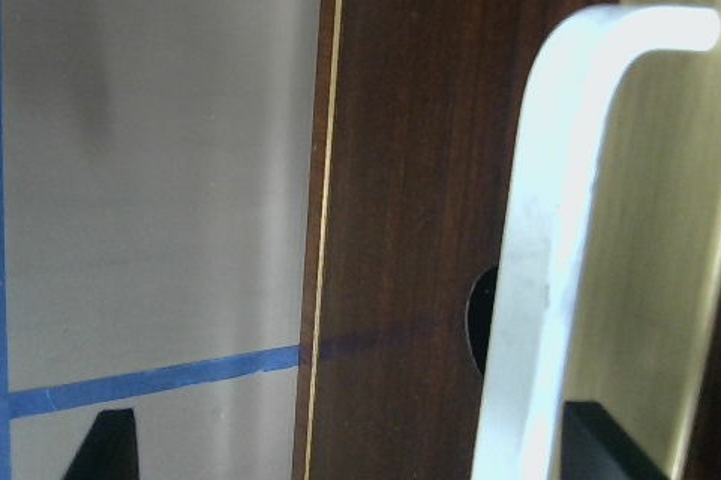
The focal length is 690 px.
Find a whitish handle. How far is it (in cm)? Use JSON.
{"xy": [532, 257], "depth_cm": 12.1}
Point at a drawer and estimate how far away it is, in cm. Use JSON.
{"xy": [406, 108], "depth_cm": 21.8}
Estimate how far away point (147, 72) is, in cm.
23.9
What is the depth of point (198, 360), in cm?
27.2
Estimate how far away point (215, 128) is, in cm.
25.4
